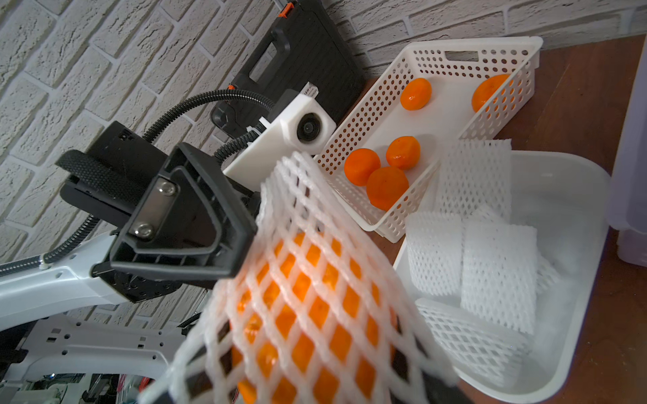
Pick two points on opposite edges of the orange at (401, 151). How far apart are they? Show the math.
Physical size ~ 5.6 cm
Opposite edges: (389, 147), (419, 157)
Size in pixels = sqrt((419 - 389)**2 + (157 - 147)**2) = 32 px
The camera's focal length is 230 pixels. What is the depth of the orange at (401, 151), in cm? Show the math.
Distance from the camera = focal length * physical size / size in pixels = 230 * 5.6 / 32 = 40.2 cm
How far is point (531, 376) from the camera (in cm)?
20.3
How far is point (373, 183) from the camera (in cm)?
39.0
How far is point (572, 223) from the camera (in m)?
0.251
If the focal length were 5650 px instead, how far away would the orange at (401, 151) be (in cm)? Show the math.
Distance from the camera = focal length * physical size / size in pixels = 5650 * 5.6 / 32 = 988.7 cm
